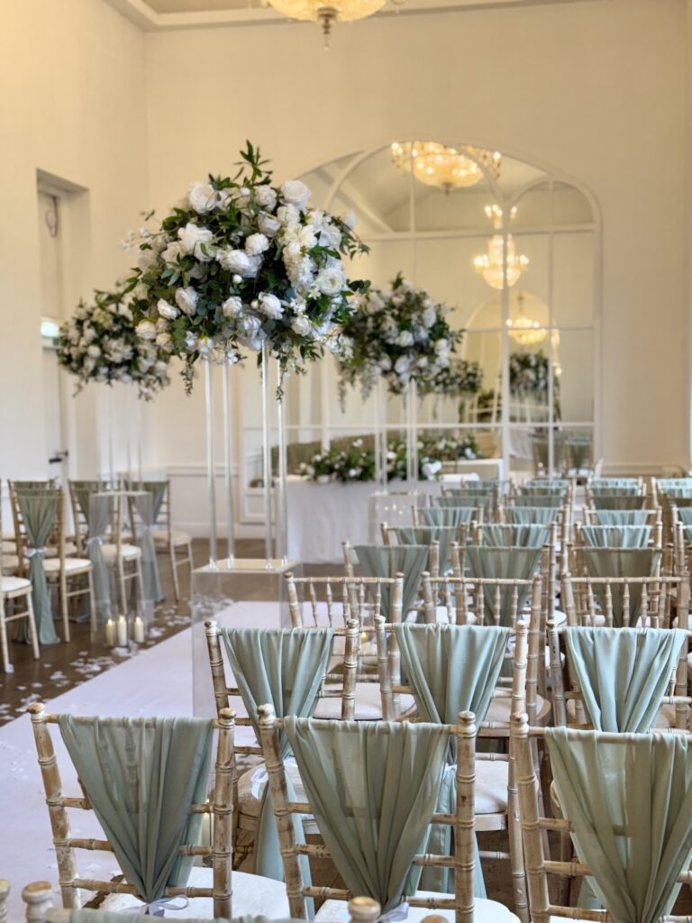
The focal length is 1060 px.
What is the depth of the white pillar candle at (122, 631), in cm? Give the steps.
Edges: (121, 615), (122, 647)
True size ≈ 22.2 cm
Apparent size = √((122 − 121)² + (647 − 615)²) = 32 px
Depth = focal length × true size / apparent size = 1060 × 22.2 / 32 = 735.4 cm
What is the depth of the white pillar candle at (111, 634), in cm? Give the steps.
Edges: (110, 618), (110, 646)
True size ≈ 19.4 cm
Apparent size = 646 − 618 = 28 px
Depth = focal length × true size / apparent size = 1060 × 19.4 / 28 = 734.4 cm
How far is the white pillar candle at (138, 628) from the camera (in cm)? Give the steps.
Edges: (139, 616), (139, 644)
True size ≈ 20.0 cm
Apparent size = 644 − 616 = 28 px
Depth = focal length × true size / apparent size = 1060 × 20.0 / 28 = 757.1 cm
